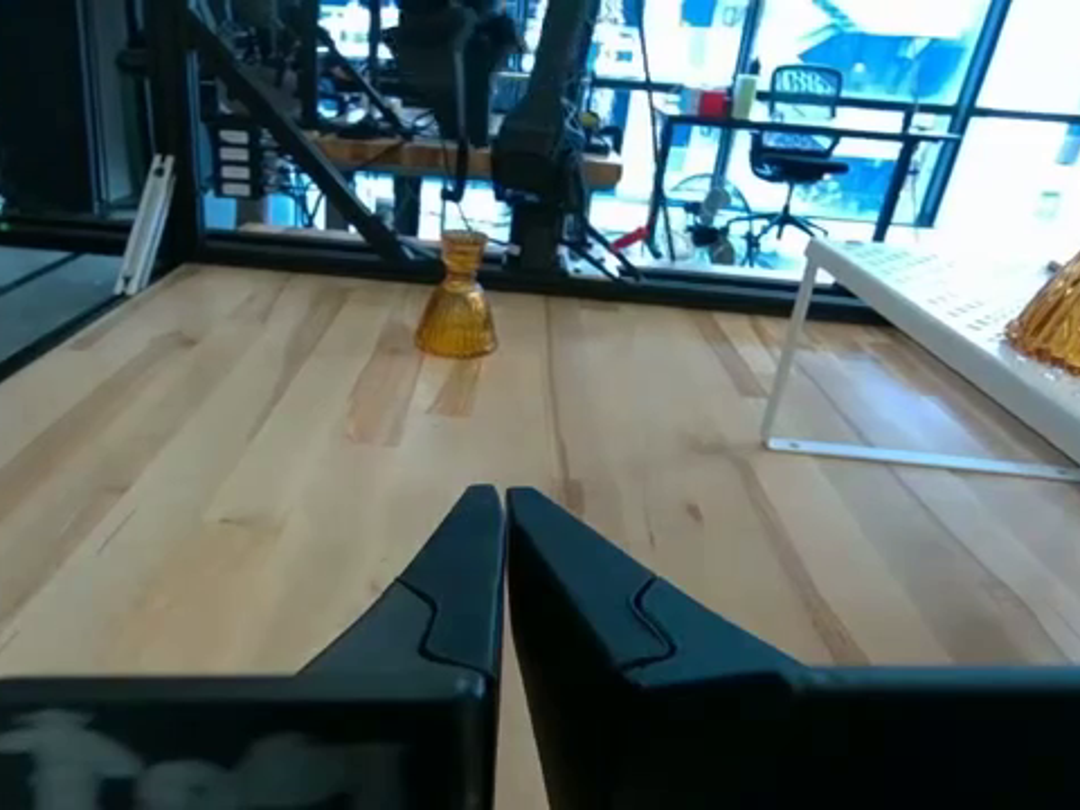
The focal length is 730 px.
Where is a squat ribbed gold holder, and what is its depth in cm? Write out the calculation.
Pixel: (455, 329)
Edges: (456, 232), (456, 356)
Apparent size = 356 - 232 = 124 px
Actual size ≈ 9.7 cm
Depth = focal length × actual size / apparent size = 730 × 9.7 / 124 = 57.1 cm
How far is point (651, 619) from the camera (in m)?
0.067
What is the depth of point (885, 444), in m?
0.492
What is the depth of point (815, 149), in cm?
308.4
